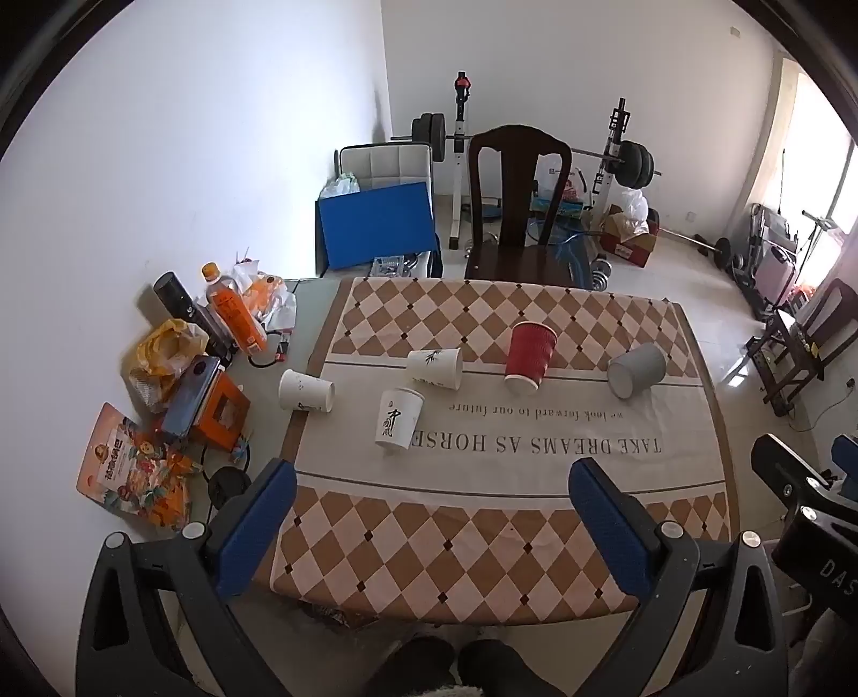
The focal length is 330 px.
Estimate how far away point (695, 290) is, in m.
1.823
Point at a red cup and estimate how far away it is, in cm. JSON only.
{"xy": [531, 347], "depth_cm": 55.1}
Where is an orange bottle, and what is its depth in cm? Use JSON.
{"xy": [221, 294], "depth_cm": 50.1}
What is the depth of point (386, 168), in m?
1.209
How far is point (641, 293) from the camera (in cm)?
177.3
